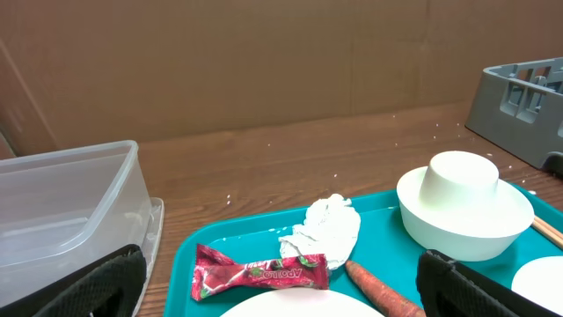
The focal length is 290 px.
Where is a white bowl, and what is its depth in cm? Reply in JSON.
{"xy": [466, 212], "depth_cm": 26.1}
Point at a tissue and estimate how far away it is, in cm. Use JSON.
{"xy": [325, 236], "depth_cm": 28.3}
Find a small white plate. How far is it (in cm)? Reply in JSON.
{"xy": [296, 302], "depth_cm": 24.6}
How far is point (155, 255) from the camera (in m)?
0.32
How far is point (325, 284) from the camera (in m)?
0.24
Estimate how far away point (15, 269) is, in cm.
20.8
